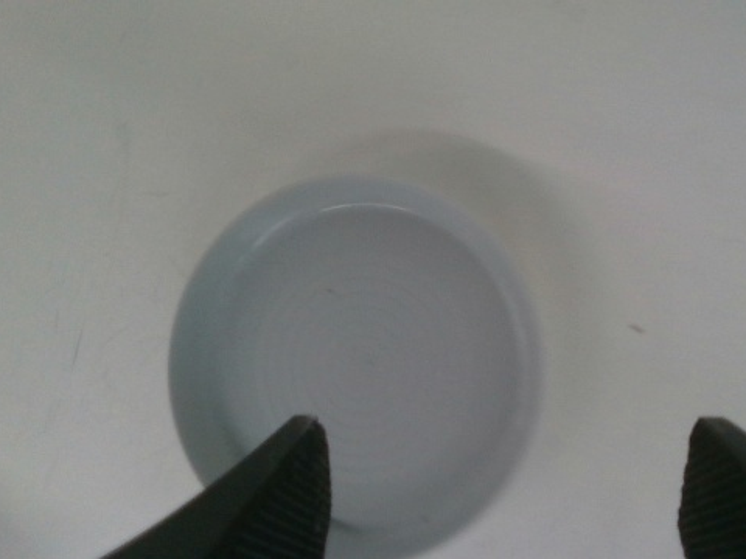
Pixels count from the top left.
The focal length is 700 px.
How far forward along the tool axis does the grey bowl @ x=356, y=356 sit relative to the gripper's fingertips? Use m. 0.198 m
Give the lateral move that would center the gripper on the grey bowl @ x=356, y=356. Use m. left by 0.058 m
